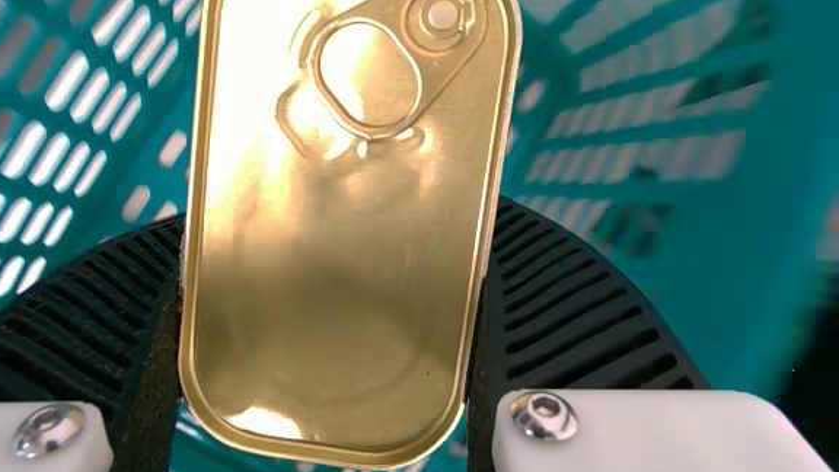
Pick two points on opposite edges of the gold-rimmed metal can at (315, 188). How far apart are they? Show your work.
Actual size ≈ 5.3 cm
Endpoints: (191, 174), (494, 209)
Apparent size = √((494 − 191)² + (209 − 174)²) = 305 px
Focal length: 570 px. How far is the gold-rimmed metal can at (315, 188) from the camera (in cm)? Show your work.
Distance from the camera = focal length × actual size ÷ apparent size = 570 × 5.3 ÷ 305 = 9.9 cm
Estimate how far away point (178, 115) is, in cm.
32.6
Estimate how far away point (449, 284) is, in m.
0.10
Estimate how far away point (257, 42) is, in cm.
9.7
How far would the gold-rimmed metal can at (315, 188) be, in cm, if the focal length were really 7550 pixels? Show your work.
Distance from the camera = focal length × actual size ÷ apparent size = 7550 × 5.3 ÷ 305 = 131.2 cm
